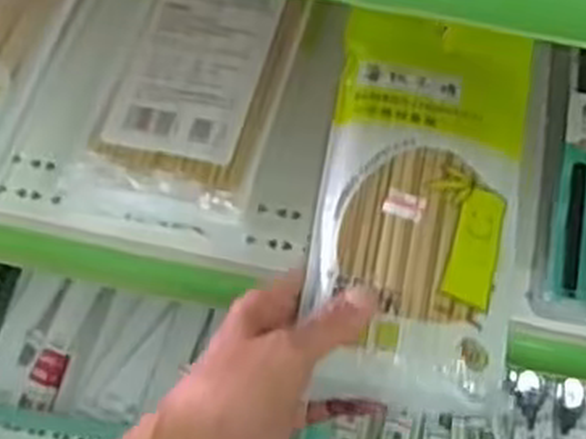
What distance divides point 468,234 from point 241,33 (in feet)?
0.813

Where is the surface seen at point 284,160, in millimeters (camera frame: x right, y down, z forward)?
(-5, -41, 705)

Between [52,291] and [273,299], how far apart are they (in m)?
0.565

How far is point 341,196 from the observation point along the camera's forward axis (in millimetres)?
593

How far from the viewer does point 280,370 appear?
51.4cm

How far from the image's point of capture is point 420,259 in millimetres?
574

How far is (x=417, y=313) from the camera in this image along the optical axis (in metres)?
0.558

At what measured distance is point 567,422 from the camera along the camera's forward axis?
3.169ft

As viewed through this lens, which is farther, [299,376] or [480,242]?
[480,242]

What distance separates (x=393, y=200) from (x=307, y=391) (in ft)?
0.423

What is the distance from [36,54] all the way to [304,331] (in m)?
0.336

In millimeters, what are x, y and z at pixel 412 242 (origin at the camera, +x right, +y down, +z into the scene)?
(70, 14, 580)

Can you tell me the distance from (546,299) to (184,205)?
0.810 feet

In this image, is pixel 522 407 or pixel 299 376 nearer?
pixel 299 376

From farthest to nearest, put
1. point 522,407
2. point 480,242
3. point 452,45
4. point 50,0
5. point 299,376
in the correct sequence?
point 522,407, point 50,0, point 452,45, point 480,242, point 299,376

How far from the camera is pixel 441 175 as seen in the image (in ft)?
1.972

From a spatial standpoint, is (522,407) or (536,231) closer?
(536,231)

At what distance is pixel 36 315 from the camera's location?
1.063 metres

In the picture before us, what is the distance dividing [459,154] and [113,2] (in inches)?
12.25

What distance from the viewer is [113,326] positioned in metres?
1.059

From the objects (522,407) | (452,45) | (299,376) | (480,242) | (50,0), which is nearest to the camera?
(299,376)

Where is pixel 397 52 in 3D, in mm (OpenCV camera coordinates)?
(69, -110, 652)

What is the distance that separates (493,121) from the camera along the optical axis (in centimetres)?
64.5
